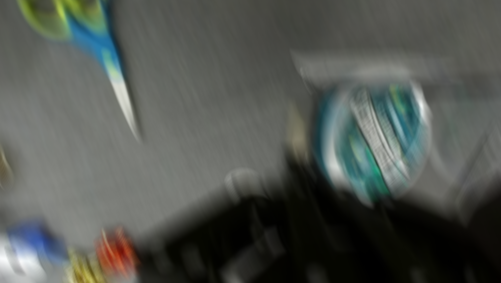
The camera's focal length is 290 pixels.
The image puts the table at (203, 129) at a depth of 363 millimeters.
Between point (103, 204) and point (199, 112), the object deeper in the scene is point (103, 204).
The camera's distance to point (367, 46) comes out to 310 millimeters.
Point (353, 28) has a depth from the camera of 299 millimeters.
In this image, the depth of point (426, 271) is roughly 72 millimeters.
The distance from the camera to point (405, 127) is 181 millimeters.
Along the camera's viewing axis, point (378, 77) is 164 millimeters out.
